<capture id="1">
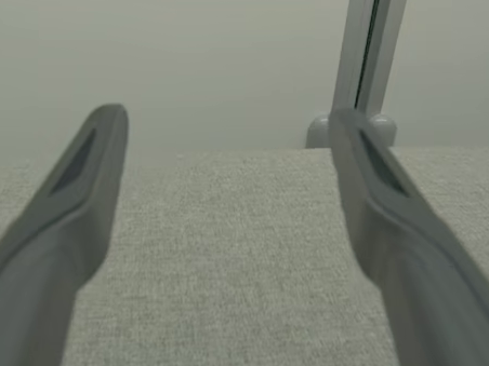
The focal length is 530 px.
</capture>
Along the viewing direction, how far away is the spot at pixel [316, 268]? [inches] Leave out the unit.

9.2

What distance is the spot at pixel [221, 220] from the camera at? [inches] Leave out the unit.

10.3

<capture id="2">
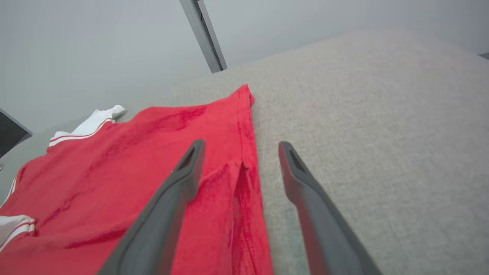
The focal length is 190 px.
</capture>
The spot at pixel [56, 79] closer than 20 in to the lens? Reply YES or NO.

NO

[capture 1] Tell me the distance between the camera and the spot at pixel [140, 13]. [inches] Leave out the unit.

20.6

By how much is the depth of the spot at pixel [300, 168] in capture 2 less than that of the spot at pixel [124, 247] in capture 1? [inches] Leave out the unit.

6.1

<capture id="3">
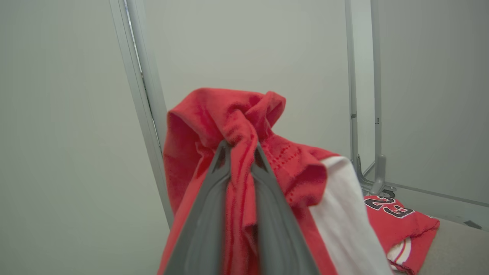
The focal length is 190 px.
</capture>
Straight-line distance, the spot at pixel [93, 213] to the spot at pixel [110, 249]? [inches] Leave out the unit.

4.0

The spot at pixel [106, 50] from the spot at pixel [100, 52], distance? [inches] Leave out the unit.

0.5

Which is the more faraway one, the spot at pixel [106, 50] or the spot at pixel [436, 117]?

spot at pixel [436, 117]

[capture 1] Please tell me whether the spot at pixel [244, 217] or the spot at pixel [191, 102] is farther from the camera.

spot at pixel [191, 102]

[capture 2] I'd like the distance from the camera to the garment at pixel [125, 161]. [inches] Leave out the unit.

9.6

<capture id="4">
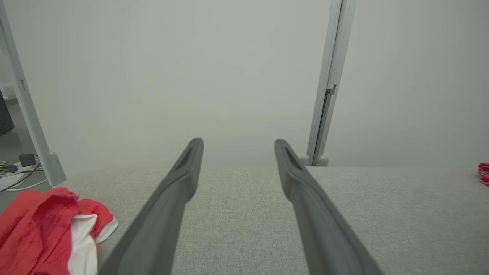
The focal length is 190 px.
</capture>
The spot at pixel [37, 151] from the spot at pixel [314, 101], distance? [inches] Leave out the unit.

40.7

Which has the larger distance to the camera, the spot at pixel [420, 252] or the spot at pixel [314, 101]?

spot at pixel [314, 101]

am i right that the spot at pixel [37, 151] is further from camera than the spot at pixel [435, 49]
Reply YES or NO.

YES

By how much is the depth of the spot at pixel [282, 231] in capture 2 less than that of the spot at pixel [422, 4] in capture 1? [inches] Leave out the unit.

16.7

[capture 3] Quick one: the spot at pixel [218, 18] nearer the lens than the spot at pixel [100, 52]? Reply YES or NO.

NO

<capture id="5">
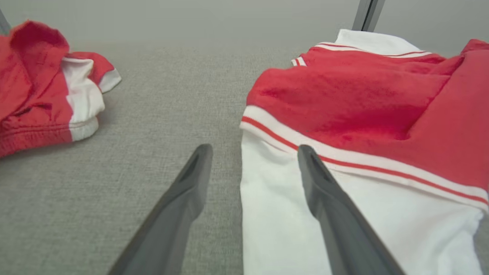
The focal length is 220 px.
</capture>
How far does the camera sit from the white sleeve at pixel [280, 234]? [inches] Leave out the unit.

4.8

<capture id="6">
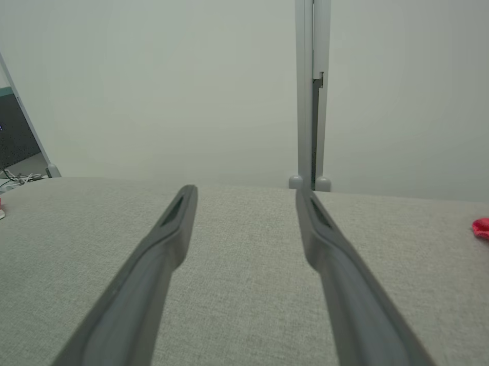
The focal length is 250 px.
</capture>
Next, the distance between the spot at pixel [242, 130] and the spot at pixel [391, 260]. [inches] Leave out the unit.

19.6

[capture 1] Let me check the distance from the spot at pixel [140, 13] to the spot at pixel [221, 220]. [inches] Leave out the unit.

13.3

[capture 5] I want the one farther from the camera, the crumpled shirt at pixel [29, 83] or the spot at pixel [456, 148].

crumpled shirt at pixel [29, 83]

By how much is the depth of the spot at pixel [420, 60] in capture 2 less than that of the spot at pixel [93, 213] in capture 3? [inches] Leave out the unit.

6.6

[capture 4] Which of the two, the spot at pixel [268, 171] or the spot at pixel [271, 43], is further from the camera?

spot at pixel [271, 43]

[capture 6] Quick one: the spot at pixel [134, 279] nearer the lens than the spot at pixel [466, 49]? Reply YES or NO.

YES

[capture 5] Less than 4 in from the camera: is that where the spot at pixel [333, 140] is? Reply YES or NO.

NO

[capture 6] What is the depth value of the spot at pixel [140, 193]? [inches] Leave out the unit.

17.1

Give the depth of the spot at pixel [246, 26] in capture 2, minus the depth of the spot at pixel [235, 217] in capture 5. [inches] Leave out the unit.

17.4

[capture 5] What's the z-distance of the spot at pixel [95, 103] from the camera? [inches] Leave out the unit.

7.3

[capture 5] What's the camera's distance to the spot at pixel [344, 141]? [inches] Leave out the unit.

6.2

